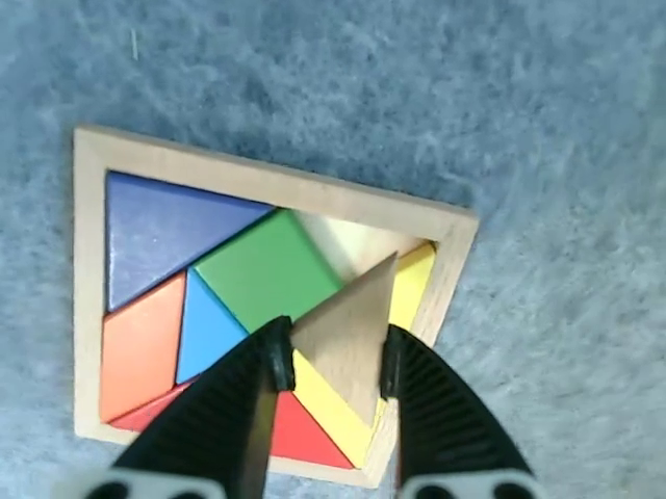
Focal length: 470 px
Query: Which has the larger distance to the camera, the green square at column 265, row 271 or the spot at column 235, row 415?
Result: green square at column 265, row 271
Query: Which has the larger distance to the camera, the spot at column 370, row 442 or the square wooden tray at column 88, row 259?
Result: spot at column 370, row 442
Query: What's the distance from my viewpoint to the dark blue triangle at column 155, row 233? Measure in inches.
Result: 5.6
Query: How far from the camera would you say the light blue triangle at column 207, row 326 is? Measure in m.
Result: 0.156
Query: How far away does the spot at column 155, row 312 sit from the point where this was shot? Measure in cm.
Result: 15.4
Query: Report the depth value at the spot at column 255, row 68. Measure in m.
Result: 0.132
